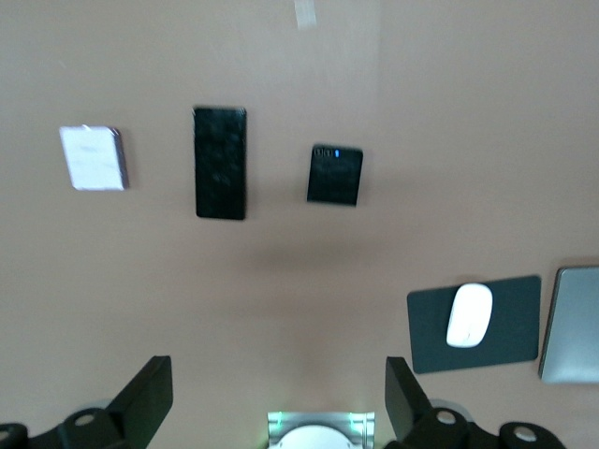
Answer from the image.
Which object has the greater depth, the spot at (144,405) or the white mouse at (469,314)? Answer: white mouse at (469,314)
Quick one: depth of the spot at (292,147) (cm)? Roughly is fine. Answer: 50
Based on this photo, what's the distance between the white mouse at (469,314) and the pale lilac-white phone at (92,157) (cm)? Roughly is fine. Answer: 60
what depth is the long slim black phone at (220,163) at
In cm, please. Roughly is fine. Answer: 50
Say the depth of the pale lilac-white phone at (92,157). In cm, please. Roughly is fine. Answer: 50
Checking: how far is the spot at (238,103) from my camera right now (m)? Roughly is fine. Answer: 0.48
